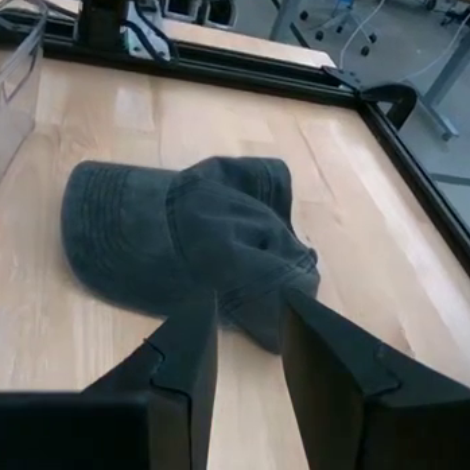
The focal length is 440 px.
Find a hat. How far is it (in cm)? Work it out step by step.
Position in the image: (175, 235)
Edge pixels: (66, 255), (315, 255)
Apparent span = 315 − 66 = 249 px
Real span ≈ 18.9 cm
Distance from the camera = focal length × real span / apparent span = 440 × 18.9 / 249 = 33.4 cm
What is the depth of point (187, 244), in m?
0.302
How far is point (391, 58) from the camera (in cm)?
329.8
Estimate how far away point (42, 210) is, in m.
0.346
